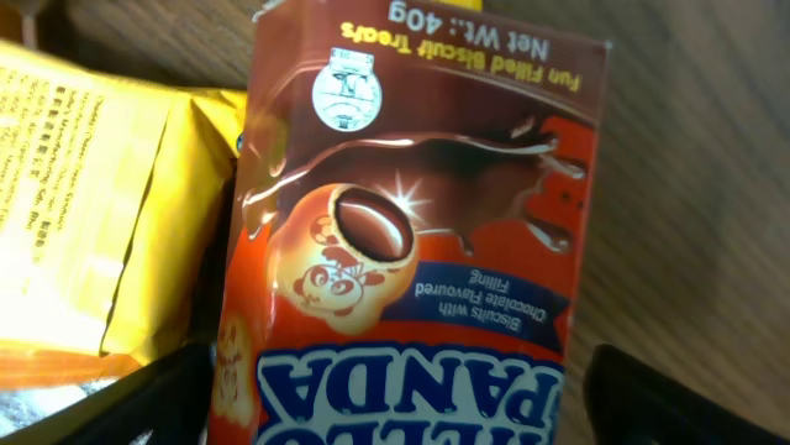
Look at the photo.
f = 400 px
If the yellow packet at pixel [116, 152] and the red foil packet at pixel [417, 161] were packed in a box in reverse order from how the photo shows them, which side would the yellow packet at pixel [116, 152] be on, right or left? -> right
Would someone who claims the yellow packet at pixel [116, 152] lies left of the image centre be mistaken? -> no
